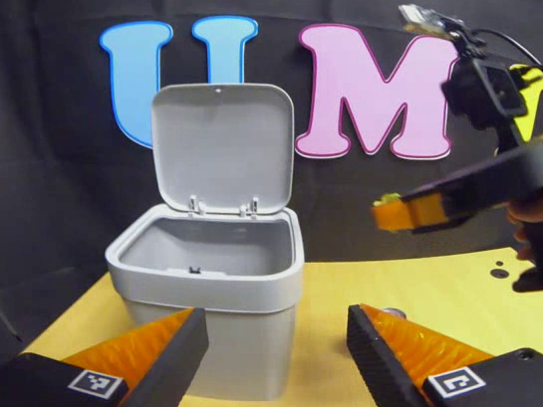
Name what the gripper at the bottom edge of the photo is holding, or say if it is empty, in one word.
Nothing
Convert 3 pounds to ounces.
3 pounds is 48 ounces.
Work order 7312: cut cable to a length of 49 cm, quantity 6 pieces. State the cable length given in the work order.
The cable length is 49 cm.
Find the real distance, not the image one, between the grey plastic garbage bin @ (206, 284) and pixel (137, 68). In inches, please. Format: JSON
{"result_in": 21.0}
Tell me the distance between the camera and pixel (309, 107). In inches, please. Format: JSON
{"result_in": 23.8}
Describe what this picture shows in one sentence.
A grey bin with its lid open stands on a yellow surface in front of a dark backdrop with large colourful letters, with gripper fingers at the bottom and another robot arm on the right.
Say whether pixel (121, 314) sits closer to the lens than the grey plastic garbage bin @ (206, 284) does. Format: JSON
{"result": false}
closer to camera: pixel (240, 1) or pixel (428, 350)? Format: JSON
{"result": "pixel (428, 350)"}
